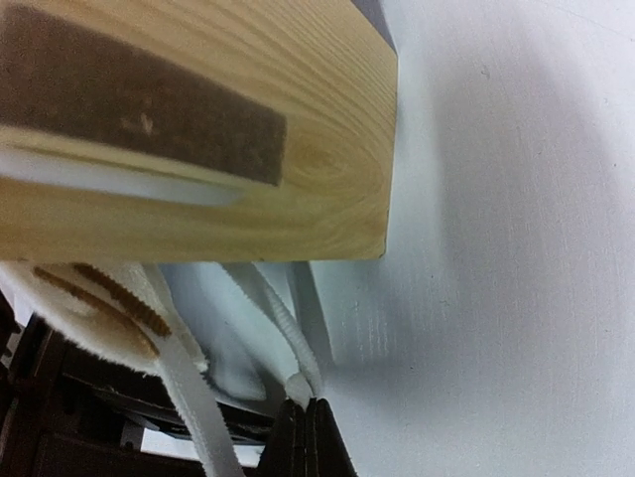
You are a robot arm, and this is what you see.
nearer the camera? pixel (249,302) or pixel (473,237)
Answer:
Pixel (473,237)
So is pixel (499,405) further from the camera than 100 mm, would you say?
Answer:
No
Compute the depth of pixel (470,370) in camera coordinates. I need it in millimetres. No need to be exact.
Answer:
79 mm
